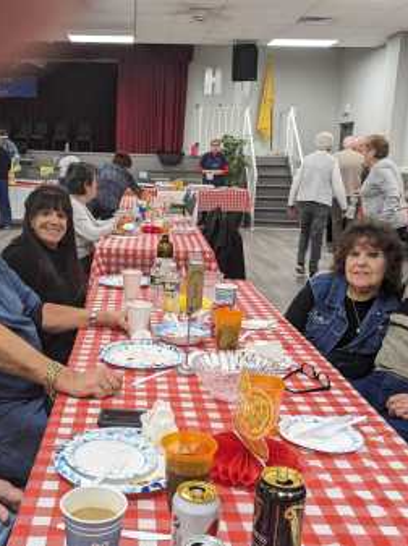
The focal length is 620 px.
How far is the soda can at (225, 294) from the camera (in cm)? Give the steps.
Opposite edges: (225, 282), (225, 305)
Actual span ~ 7.2 cm
Span in pixels = 305 - 282 = 23 px
Distance = focal length * actual span / span in pixels = 620 * 7.2 / 23 = 194.1 cm
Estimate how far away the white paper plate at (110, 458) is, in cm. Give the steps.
Opposite edges: (60, 454), (160, 454)
Actual span ~ 16.7 cm
Span in pixels = 160 - 60 = 100 px
Distance = focal length * actual span / span in pixels = 620 * 16.7 / 100 = 103.5 cm
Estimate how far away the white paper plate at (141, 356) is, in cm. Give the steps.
Opposite edges: (99, 355), (183, 355)
Actual span ~ 21.6 cm
Span in pixels = 183 - 99 = 84 px
Distance = focal length * actual span / span in pixels = 620 * 21.6 / 84 = 159.4 cm
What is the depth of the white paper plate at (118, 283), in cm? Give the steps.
Opposite edges: (98, 281), (149, 283)
Actual span ~ 20.7 cm
Span in pixels = sqrt((149 - 98)**2 + (283 - 281)**2) = 51 px
Distance = focal length * actual span / span in pixels = 620 * 20.7 / 51 = 251.6 cm
